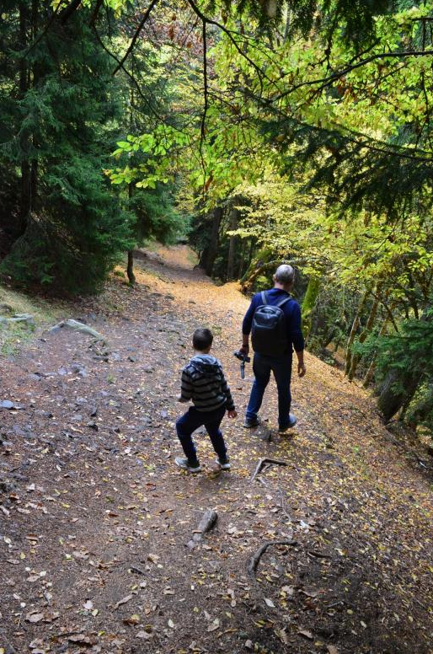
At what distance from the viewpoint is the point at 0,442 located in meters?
4.61

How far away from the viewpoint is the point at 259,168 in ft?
14.3

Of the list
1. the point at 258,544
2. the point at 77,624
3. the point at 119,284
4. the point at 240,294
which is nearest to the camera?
the point at 77,624

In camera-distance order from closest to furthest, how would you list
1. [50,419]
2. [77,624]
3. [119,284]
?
1. [77,624]
2. [50,419]
3. [119,284]

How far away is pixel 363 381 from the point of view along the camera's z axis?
16.5 meters

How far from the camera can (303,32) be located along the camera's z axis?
3198mm

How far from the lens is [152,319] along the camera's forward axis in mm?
12203

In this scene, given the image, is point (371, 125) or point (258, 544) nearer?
point (258, 544)

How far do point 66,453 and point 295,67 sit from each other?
474 cm

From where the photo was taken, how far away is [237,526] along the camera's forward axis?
13.5ft

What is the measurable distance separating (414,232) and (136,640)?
8.23 meters

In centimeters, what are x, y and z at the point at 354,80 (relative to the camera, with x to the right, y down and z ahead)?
(169, -302, 512)

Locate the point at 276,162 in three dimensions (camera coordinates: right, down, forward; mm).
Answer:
(540, -1473, 3765)

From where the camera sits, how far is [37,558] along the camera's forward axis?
3529mm

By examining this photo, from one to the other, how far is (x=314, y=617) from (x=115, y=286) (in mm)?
12455

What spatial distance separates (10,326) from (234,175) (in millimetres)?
5682

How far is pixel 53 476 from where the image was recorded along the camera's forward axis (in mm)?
4535

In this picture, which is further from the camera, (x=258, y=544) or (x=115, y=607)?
(x=258, y=544)

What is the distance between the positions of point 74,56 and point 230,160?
24.1ft

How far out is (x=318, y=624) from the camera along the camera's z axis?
10.5 feet

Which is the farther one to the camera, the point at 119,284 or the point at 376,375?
the point at 119,284

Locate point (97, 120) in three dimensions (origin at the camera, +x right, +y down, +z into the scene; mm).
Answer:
(-2889, -5024, 10317)

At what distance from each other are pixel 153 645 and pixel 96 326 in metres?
7.92
